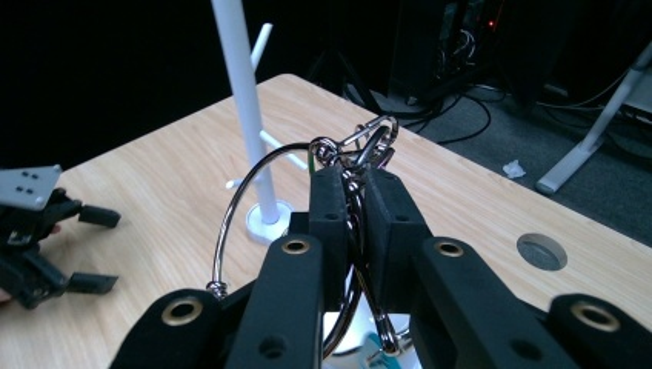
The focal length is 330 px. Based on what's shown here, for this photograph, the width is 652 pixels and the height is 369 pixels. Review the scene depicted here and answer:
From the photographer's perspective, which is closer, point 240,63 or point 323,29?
point 240,63

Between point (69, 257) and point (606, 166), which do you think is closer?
point (69, 257)

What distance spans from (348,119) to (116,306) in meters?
0.410

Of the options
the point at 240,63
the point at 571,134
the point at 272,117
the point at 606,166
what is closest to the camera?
the point at 240,63

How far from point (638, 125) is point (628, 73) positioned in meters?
0.549

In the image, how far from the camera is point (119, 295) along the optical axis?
1.138 ft

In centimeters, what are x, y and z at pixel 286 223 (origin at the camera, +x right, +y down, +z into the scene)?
(-4.4, 4.5, 39.0)

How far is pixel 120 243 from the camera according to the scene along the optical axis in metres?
0.396

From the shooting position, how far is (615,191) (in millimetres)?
1290

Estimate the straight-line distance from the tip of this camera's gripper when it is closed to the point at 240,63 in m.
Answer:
0.194

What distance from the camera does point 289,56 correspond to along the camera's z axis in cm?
144.1

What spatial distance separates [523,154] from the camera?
4.772 ft

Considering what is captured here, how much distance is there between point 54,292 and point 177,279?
4.10 inches

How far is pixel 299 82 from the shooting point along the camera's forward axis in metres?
0.658

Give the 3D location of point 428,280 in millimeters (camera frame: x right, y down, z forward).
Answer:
(22, 20, 69)

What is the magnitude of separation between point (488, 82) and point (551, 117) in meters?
0.386

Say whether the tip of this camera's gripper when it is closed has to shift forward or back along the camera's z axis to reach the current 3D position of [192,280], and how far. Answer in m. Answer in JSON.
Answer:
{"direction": "forward", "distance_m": 0.243}

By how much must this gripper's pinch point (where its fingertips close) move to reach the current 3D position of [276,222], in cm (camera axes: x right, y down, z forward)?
(-6.6, 3.5, 27.9)

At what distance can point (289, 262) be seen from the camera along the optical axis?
0.068 metres

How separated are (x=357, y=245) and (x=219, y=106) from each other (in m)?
0.571

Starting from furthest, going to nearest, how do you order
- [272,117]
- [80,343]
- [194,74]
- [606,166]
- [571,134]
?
[571,134]
[606,166]
[194,74]
[272,117]
[80,343]

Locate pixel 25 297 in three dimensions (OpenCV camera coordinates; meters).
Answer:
(-0.259, 0.097, 0.287)

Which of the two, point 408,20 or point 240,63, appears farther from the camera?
point 408,20

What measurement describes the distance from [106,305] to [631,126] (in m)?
2.118

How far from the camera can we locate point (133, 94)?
942 millimetres

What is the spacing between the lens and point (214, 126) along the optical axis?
562 mm

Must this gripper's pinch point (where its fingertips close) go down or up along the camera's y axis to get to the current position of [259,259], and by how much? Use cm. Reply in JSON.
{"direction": "down", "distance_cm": 7.4}
